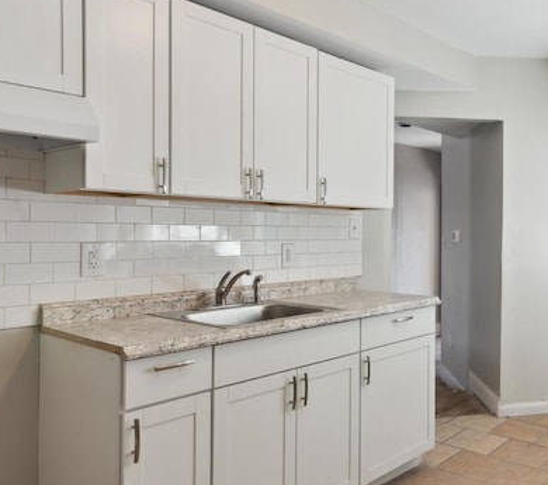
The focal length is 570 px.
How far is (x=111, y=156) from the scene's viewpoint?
6.68 feet

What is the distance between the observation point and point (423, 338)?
3156 millimetres

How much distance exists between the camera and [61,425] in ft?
6.73

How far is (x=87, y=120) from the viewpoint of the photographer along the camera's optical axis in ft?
6.31

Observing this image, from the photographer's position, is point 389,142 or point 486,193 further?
point 486,193

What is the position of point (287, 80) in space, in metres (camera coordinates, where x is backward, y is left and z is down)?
(-2.76, -0.06, -0.78)

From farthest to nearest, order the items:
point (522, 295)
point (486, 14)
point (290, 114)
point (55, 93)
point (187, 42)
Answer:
point (522, 295), point (486, 14), point (290, 114), point (187, 42), point (55, 93)

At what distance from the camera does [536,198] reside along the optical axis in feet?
13.7

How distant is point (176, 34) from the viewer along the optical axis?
2.25 m

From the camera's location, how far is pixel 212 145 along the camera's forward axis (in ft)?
7.91

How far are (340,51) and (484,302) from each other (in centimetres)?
238

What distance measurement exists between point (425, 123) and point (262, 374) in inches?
114

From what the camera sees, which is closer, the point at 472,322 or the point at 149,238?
the point at 149,238

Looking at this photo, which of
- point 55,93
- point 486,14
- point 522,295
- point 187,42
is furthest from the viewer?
point 522,295

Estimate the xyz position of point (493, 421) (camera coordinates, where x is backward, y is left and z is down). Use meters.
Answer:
(-4.05, -1.52, 1.23)

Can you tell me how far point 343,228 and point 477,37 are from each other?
1.49 metres

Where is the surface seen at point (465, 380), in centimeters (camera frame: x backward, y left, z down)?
(-495, -162, 117)

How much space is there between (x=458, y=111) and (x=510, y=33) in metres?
0.64

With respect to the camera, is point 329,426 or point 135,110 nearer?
point 135,110

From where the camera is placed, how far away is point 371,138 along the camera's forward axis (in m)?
3.28

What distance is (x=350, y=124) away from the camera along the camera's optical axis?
10.3 feet

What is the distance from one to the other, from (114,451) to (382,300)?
1.73 m

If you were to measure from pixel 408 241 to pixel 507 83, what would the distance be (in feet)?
10.0
